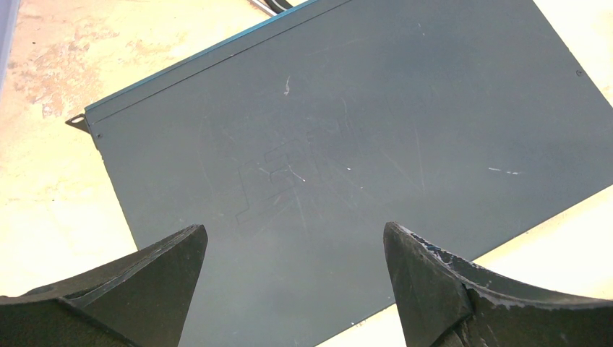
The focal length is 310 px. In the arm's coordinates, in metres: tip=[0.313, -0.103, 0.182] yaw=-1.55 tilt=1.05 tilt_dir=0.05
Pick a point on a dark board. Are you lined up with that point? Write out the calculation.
Dark board: pixel (411, 112)
Going straight down, the gripper lands at: (306, 236)
Error right in the picture ≈ 0.095 m
Error up in the picture ≈ 0.112 m
Picture right, in the arm's axes = (cos(yaw), sin(yaw)) = (cos(-1.55), sin(-1.55)) = (0.021, -1.000)
Picture up, in the arm's axes = (-sin(yaw), cos(yaw)) = (1.000, 0.021)
Move = error right * picture right + error up * picture up = 0.095 * (0.021, -1.000) + 0.112 * (1.000, 0.021) = (0.114, -0.093) m
Target = tip + move = (0.313, -0.103) + (0.114, -0.093) = (0.427, -0.196) m
Distance to move = sqrt(0.114^2 + (-0.093)^2) = 0.147 m
Lined up (within 0.02 m)? 0.147 >= 0.02, so no
